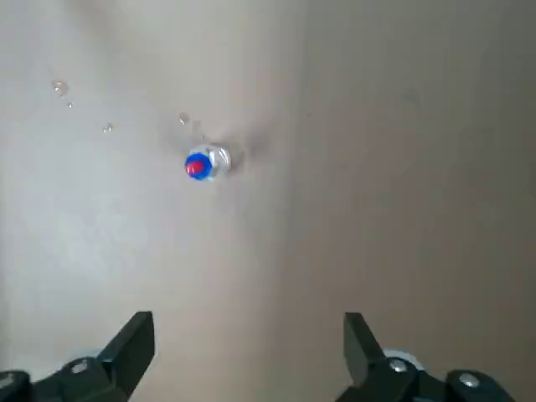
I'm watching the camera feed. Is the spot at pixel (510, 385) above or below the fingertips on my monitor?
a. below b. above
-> a
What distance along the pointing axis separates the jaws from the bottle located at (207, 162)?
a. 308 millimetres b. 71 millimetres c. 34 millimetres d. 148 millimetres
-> a
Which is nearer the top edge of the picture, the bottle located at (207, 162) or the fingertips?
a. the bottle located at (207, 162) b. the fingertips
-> a
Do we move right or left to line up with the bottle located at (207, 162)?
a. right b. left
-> b
